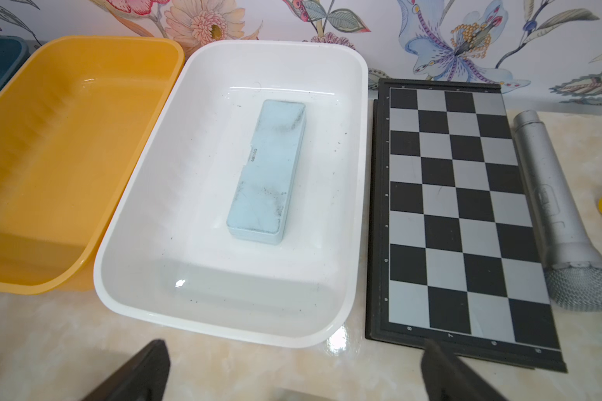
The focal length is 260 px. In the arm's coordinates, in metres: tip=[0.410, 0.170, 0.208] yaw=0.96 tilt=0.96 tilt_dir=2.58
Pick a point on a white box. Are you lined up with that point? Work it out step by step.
White box: at (157, 212)
Going straight down, the gripper lands at: (310, 362)
Offset right in the picture ≈ -0.185 m
Offset up in the picture ≈ 0.149 m
Picture right, in the arm's axes = (cos(yaw), sin(yaw)) = (cos(0.96), sin(0.96)) = (0.574, 0.819)
Picture up, in the arm's axes = (-sin(yaw), cos(yaw)) = (-0.819, 0.574)
Move = offset right · picture right + offset up · picture up = -0.185 · (0.574, 0.819) + 0.149 · (-0.819, 0.574) = (-0.228, -0.066) m
Goal = tip + move = (0.410, 0.170) + (-0.228, -0.066) = (0.182, 0.104) m
Distance to move = √((-0.228)² + (-0.066)²) = 0.237 m
Lined up (within 0.02 m)? 0.237 ≥ 0.02, so no
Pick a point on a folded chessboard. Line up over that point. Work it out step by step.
Folded chessboard: at (456, 209)
Going straight down, the gripper lands at: (310, 362)
Offset right in the picture ≈ 0.162 m
Offset up in the picture ≈ 0.139 m
Picture right, in the arm's axes = (cos(yaw), sin(yaw)) = (cos(0.96), sin(0.96)) = (0.574, 0.819)
Picture up, in the arm's axes = (-sin(yaw), cos(yaw)) = (-0.819, 0.574)
Move = offset right · picture right + offset up · picture up = 0.162 · (0.574, 0.819) + 0.139 · (-0.819, 0.574) = (-0.021, 0.212) m
Goal = tip + move = (0.410, 0.170) + (-0.021, 0.212) = (0.389, 0.382) m
Distance to move = √((-0.021)² + 0.212²) = 0.213 m
Lined up before the move (within 0.02 m)? 0.213 ≥ 0.02, so no
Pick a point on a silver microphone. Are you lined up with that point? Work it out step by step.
Silver microphone: at (552, 196)
Going straight down, the gripper lands at: (310, 362)
Offset right in the picture ≈ 0.268 m
Offset up in the picture ≈ 0.152 m
Picture right, in the arm's axes = (cos(yaw), sin(yaw)) = (cos(0.96), sin(0.96)) = (0.574, 0.819)
Picture up, in the arm's axes = (-sin(yaw), cos(yaw)) = (-0.819, 0.574)
Move = offset right · picture right + offset up · picture up = 0.268 · (0.574, 0.819) + 0.152 · (-0.819, 0.574) = (0.029, 0.307) m
Goal = tip + move = (0.410, 0.170) + (0.029, 0.307) = (0.439, 0.477) m
Distance to move = √(0.029² + 0.307²) = 0.308 m
Lined up (within 0.02 m)? 0.308 ≥ 0.02, so no
